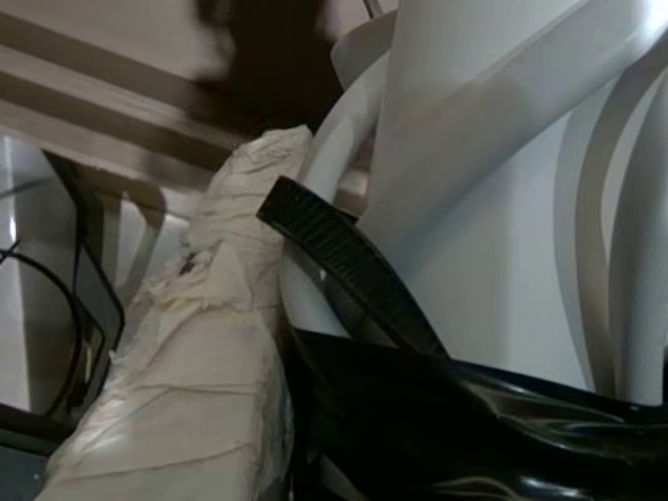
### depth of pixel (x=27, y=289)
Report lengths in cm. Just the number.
86.8

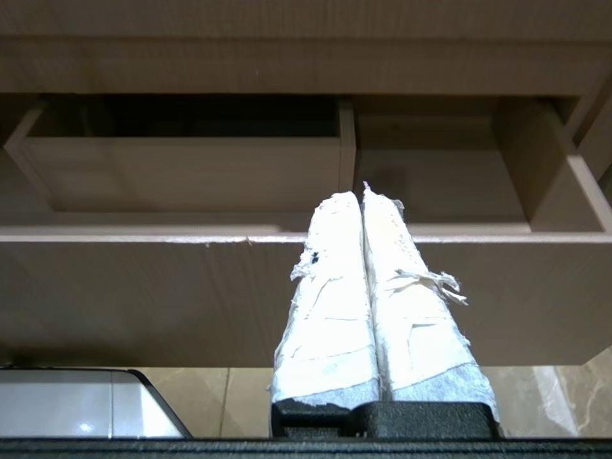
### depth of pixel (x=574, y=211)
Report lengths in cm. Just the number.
45.1

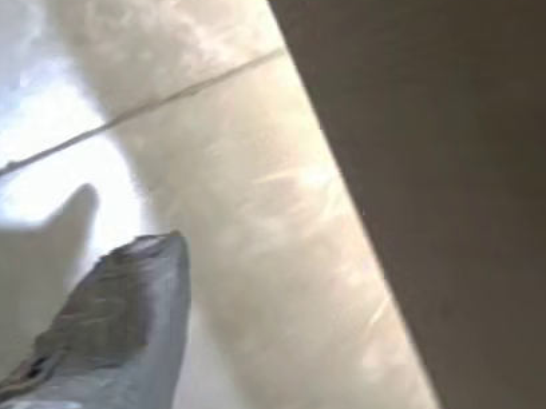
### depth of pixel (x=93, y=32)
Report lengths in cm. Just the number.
58.6

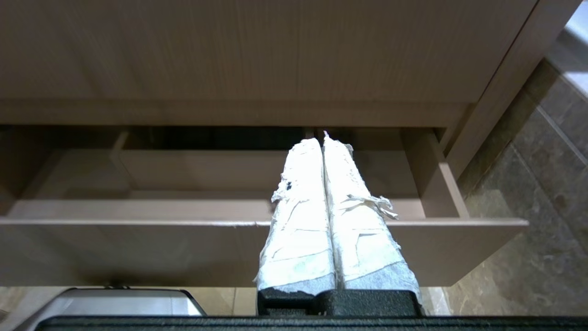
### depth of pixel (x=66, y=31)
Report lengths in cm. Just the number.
43.1

